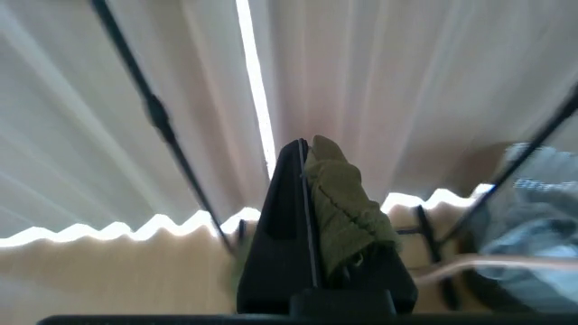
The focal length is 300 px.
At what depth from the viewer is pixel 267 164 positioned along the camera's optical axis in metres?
0.901

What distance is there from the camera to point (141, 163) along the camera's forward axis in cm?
87.0

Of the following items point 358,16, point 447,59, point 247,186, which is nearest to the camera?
point 358,16

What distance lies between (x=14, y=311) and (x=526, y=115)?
6.091 feet

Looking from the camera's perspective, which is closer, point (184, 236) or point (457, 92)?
point (457, 92)

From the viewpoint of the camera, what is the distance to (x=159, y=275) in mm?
1133

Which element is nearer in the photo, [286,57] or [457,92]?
[286,57]

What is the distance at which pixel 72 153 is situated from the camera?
85.3 cm

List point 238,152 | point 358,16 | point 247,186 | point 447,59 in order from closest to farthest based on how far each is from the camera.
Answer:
1. point 358,16
2. point 447,59
3. point 238,152
4. point 247,186

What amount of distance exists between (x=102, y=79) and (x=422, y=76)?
0.697 metres

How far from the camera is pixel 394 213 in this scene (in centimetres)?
120.5

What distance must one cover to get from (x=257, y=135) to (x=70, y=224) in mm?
944

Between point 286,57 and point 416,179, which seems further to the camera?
point 416,179

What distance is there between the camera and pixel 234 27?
0.536 meters

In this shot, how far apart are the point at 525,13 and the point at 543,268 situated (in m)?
0.594

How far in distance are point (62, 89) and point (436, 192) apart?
1248mm

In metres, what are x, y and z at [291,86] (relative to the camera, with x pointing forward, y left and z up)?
(0.698, -0.017, 0.179)

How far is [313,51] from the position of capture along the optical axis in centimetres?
62.4

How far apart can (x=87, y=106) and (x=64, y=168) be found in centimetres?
36.0

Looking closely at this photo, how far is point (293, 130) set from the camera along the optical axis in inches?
32.48

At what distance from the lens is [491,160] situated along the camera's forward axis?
98.8 centimetres

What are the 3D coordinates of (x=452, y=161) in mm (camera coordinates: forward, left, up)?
(997, -578, 1)

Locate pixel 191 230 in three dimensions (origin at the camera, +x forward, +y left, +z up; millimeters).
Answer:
(1230, 388, -289)
